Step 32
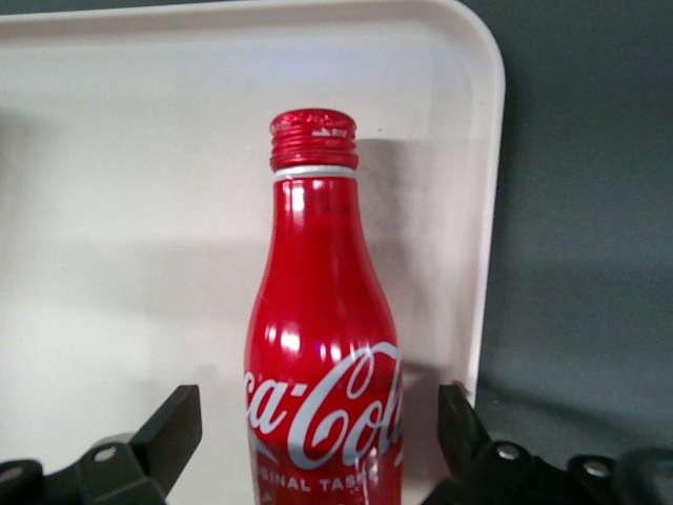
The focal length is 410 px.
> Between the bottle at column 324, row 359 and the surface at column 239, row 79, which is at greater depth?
the surface at column 239, row 79
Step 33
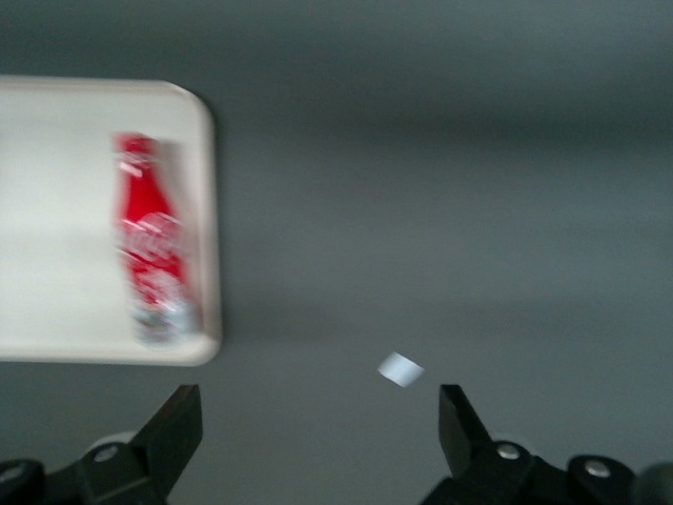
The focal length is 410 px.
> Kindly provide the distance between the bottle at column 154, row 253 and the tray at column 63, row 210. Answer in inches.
4.3 in
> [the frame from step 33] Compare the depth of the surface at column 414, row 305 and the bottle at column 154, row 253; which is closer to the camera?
the bottle at column 154, row 253
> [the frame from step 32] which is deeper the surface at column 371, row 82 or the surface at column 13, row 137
the surface at column 13, row 137
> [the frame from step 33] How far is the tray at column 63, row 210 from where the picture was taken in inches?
14.7 in
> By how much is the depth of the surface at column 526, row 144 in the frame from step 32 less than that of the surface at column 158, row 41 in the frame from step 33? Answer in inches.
8.0 in
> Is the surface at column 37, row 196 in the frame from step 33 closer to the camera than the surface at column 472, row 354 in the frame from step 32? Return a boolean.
false
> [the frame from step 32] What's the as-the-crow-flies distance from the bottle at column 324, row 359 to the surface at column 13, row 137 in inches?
8.2 in
